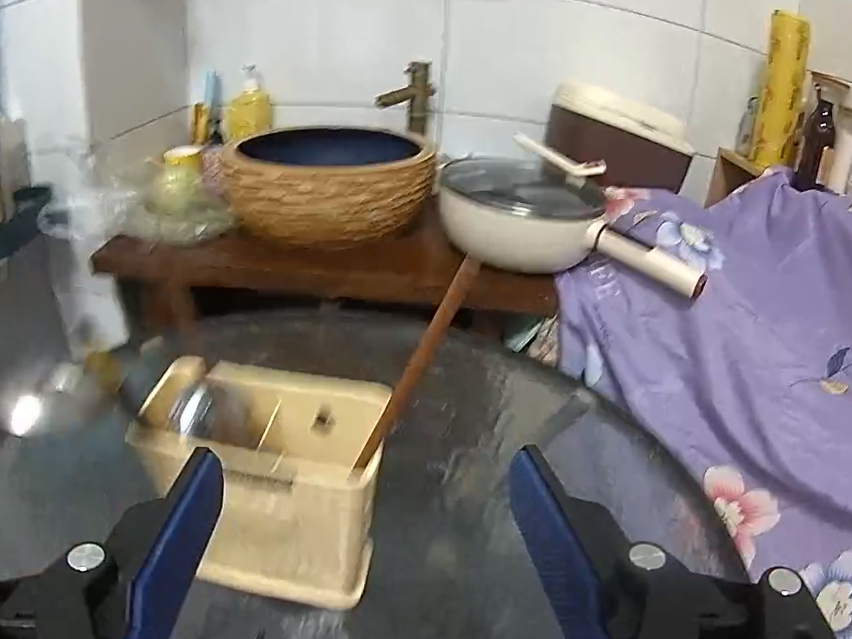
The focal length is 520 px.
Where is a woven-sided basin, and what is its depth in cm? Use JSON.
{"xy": [302, 186], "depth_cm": 75.4}
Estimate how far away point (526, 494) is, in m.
0.105
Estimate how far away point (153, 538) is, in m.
0.081
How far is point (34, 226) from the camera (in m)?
0.751
